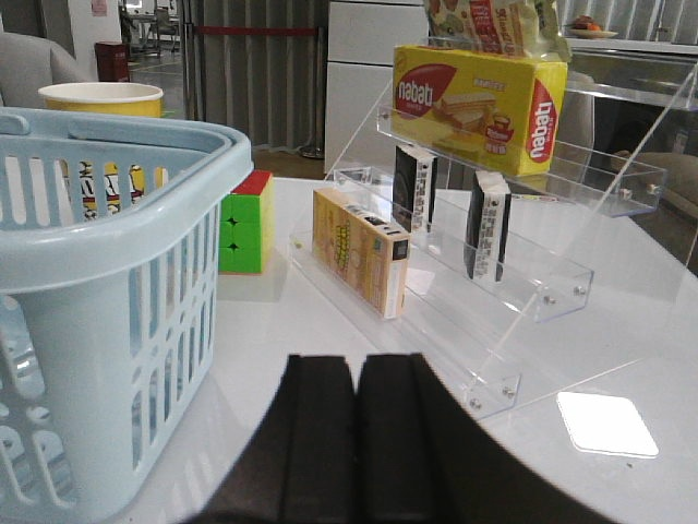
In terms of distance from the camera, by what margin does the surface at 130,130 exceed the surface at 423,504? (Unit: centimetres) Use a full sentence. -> Relative to the camera, the surface at 130,130 is deeper than the surface at 423,504 by 30.9 centimetres.
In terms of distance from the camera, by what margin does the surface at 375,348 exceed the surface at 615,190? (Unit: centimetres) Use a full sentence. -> Relative to the camera, the surface at 375,348 is deeper than the surface at 615,190 by 9.5 centimetres.
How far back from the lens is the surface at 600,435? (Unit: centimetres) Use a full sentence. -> Judging by eye, the surface at 600,435 is 38.3 centimetres from the camera.
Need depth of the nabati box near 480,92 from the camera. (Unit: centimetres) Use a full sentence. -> The range from the camera to the nabati box near 480,92 is 46.5 centimetres.
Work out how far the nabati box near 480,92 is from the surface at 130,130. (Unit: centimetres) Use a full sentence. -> The distance of the nabati box near 480,92 from the surface at 130,130 is about 28.6 centimetres.
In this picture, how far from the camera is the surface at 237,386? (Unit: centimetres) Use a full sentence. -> Along the camera's viewing axis, the surface at 237,386 is 40.9 centimetres out.
